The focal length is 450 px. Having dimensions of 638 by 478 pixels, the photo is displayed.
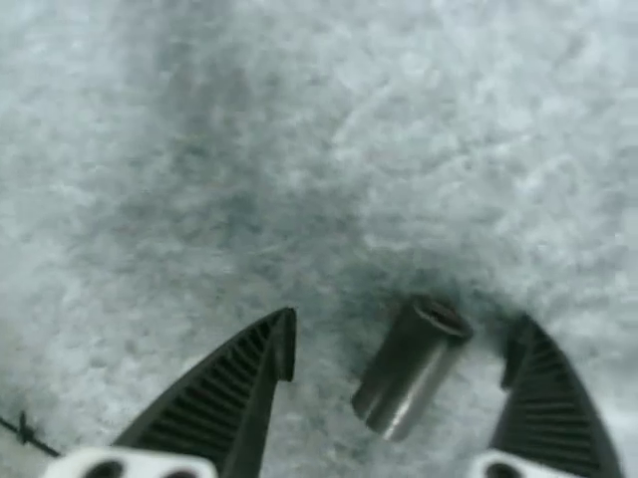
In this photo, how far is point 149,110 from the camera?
13.7 cm

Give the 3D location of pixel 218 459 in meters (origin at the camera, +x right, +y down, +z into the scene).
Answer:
(-0.019, 0.038, 0.077)

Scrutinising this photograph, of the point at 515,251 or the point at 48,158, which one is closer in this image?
the point at 515,251

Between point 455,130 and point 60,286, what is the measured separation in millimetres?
139

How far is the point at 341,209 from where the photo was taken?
124 mm

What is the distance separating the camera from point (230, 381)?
0.10 meters

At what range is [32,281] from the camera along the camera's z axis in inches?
6.26

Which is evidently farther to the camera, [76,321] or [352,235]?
[76,321]

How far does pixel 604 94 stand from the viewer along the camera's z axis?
10.4 centimetres

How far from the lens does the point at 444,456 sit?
12.7cm

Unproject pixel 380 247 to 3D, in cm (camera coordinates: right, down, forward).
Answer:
(1.4, 0.2, 12.3)

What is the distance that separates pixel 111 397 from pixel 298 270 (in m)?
0.09

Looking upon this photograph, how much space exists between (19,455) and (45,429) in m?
0.02

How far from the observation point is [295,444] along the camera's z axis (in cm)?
13.9

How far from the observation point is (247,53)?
0.413 ft

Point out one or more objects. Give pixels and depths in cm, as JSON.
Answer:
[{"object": "dark metal sleeve", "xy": [407, 369], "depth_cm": 11.1}]

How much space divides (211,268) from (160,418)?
2.40 inches

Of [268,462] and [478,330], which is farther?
[268,462]
